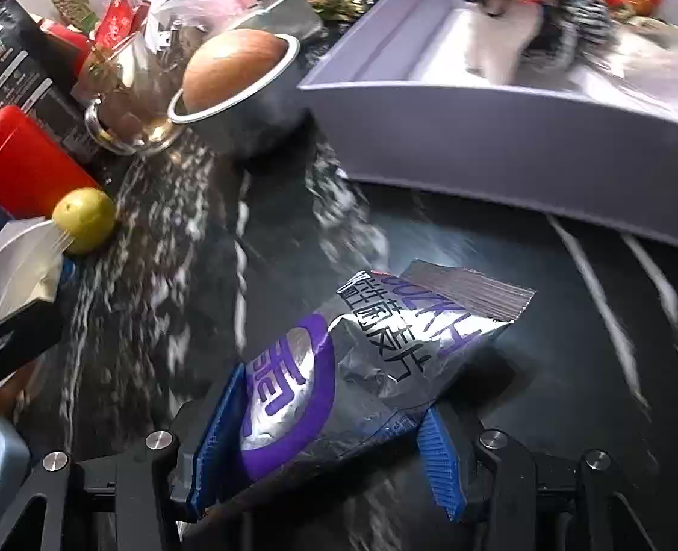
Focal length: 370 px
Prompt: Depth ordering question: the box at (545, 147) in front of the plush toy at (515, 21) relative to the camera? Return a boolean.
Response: True

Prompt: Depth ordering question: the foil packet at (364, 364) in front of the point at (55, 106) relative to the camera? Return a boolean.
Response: True

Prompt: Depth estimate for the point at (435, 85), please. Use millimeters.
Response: Depth: 116 mm.

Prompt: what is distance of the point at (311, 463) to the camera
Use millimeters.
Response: Somewhere near 92 mm.

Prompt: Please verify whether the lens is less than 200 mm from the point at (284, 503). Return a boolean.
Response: True

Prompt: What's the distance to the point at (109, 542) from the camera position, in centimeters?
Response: 13.0 cm from the camera.

